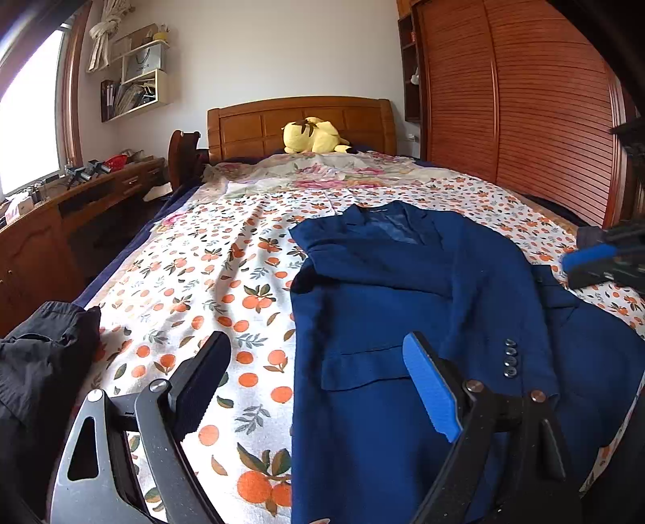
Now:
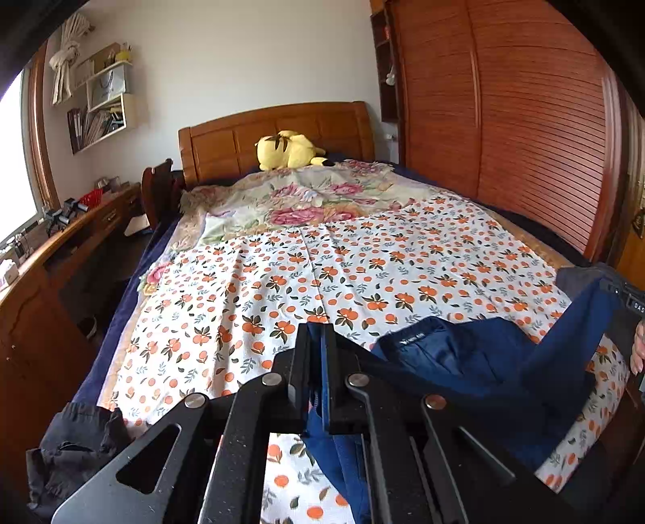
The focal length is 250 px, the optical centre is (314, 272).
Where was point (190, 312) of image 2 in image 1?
[203, 239]
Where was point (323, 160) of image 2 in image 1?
[347, 148]
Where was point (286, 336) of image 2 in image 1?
[305, 255]
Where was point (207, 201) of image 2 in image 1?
[231, 174]
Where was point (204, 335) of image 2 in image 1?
[214, 254]
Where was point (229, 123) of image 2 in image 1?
[258, 107]
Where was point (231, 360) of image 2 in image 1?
[240, 270]
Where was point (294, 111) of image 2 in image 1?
[321, 103]
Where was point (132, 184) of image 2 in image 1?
[156, 159]
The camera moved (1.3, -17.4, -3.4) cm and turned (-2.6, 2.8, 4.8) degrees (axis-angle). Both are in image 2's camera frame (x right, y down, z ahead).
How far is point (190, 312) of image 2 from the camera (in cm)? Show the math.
Match in image 1: (203, 239)
Lens distortion: too large to triangulate
Depth ≈ 55.0 cm
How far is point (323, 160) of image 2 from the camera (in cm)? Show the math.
Match in image 1: (347, 148)
Lens distortion: too large to triangulate
Depth ≈ 147.1 cm
